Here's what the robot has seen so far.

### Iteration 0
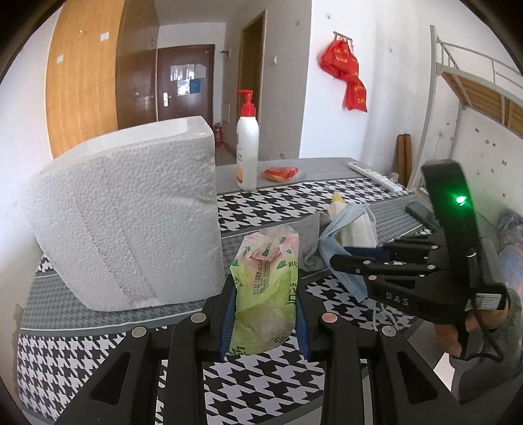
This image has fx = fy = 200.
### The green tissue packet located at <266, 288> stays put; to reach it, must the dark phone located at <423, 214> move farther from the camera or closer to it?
closer

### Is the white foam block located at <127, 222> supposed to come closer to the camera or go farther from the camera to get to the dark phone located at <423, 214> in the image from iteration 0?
farther


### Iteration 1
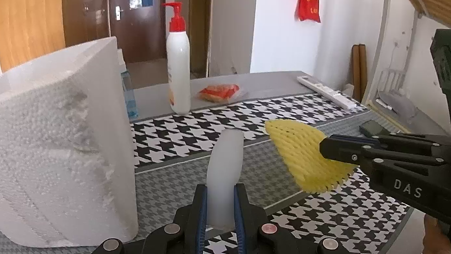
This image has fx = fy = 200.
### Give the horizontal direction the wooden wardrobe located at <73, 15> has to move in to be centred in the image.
right

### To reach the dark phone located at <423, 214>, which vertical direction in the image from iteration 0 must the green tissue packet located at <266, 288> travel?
up

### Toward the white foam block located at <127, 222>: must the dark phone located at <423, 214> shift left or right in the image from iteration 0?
left

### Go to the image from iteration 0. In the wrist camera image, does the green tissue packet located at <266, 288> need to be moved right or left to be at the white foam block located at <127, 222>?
left

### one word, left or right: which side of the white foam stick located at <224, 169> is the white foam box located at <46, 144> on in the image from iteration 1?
left

